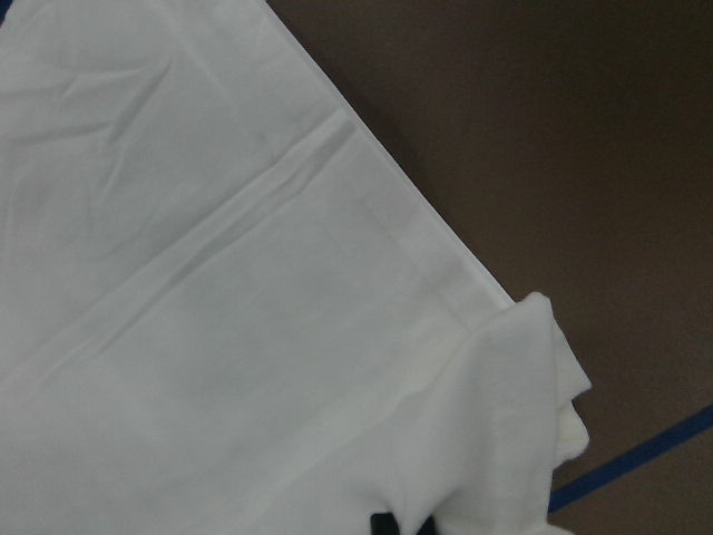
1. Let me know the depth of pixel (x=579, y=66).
approximately 0.250 metres
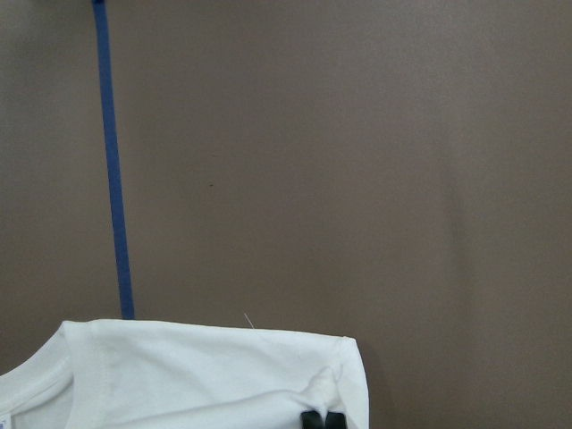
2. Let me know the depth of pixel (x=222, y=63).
approximately 0.299 metres
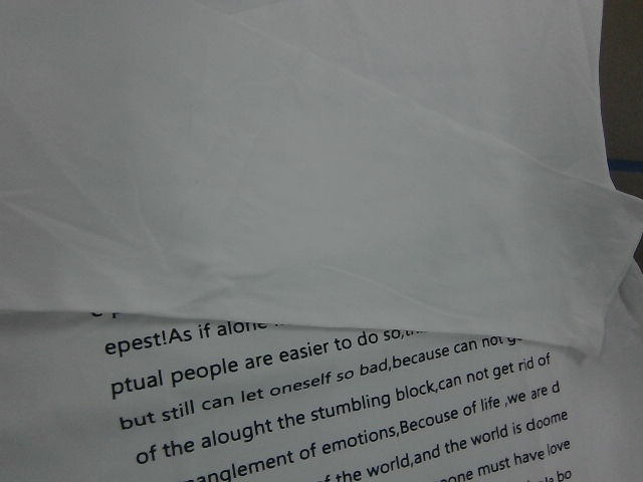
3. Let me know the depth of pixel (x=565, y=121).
approximately 0.377 metres
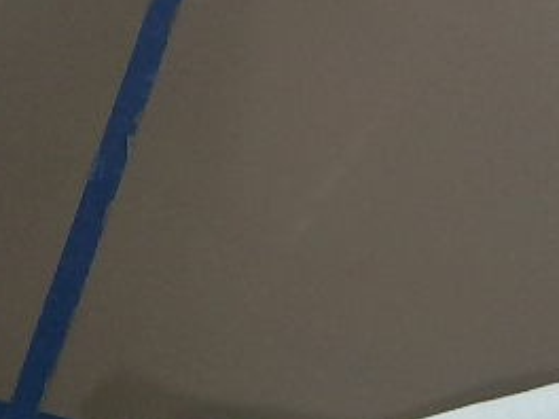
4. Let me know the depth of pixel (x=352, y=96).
approximately 0.335 metres
